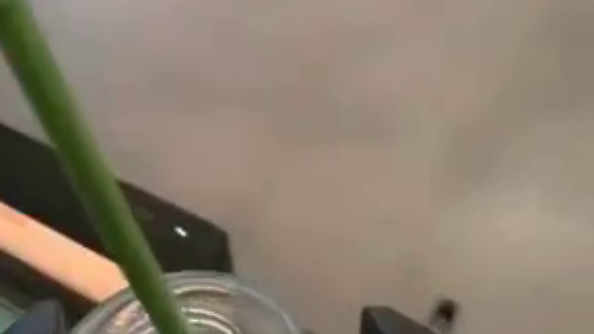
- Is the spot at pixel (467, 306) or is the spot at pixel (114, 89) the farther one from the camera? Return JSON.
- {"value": "spot at pixel (114, 89)"}
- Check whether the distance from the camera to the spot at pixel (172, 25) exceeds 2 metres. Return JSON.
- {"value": false}
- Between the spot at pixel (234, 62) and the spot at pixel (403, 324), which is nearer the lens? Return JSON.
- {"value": "spot at pixel (403, 324)"}
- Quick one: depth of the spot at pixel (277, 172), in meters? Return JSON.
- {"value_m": 1.36}
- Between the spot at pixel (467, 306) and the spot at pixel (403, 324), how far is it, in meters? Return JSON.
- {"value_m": 1.18}
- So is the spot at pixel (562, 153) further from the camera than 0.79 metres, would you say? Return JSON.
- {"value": true}
